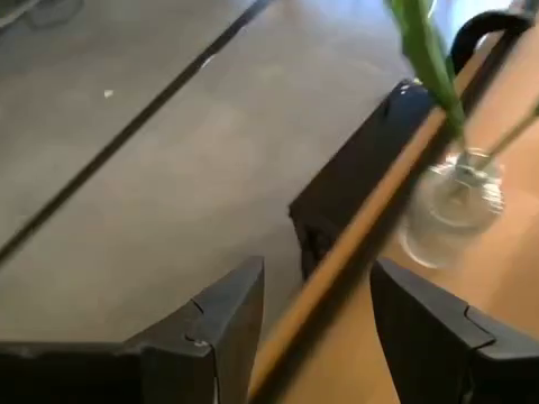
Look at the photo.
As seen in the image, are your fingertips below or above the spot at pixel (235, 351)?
Above
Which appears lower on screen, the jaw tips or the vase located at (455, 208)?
The jaw tips
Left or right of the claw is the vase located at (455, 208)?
Right
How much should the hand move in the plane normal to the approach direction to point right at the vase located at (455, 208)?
Right 4.3 in, down 1.4 in
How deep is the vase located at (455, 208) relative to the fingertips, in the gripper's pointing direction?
5.9 in
